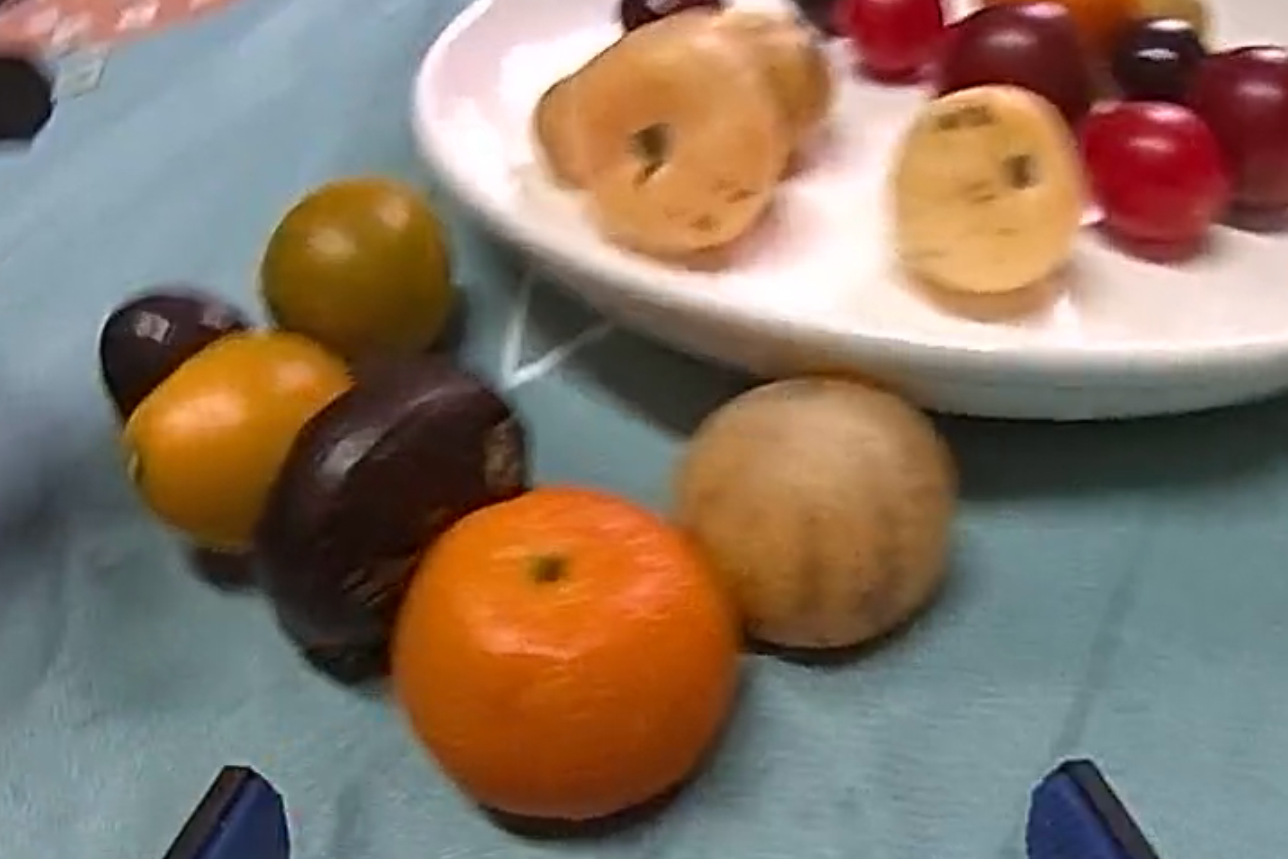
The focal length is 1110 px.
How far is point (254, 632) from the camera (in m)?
0.17
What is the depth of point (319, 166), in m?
0.28
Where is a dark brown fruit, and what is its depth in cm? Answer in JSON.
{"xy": [424, 443], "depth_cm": 14.9}
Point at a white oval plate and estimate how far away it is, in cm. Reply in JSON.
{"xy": [1195, 314], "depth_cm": 20.3}
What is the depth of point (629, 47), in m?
0.21
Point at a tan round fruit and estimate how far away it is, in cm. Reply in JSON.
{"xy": [815, 492], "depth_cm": 14.8}
